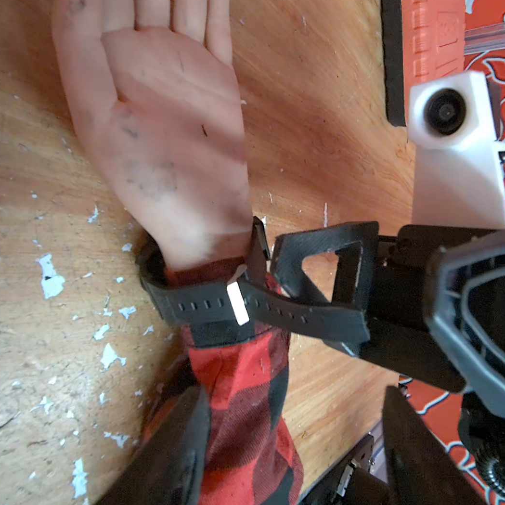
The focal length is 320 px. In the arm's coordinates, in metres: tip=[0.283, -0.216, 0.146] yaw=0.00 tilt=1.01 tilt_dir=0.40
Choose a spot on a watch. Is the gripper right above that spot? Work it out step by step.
Watch: at (204, 304)
Going straight down, the gripper lands at: (87, 304)
Gap right in the picture ≈ 0.028 m
Gap up in the picture ≈ 0.003 m
Picture right, in the arm's axes = (cos(yaw), sin(yaw)) = (cos(0.00), sin(0.00)) = (1.000, 0.000)
Picture up, in the arm's axes = (-sin(yaw), cos(yaw)) = (0.000, 1.000)
Move = gap right × picture right + gap up × picture up = 0.028 × (1.000, 0.000) + 0.003 × (0.000, 1.000) = (0.028, 0.003) m
New position = tip + move = (0.283, -0.216) + (0.028, 0.003) = (0.311, -0.213) m
Length of the move = √(0.028² + 0.003²) = 0.028 m
Lined up (within 0.02 m)? 0.028 ≥ 0.02, so no
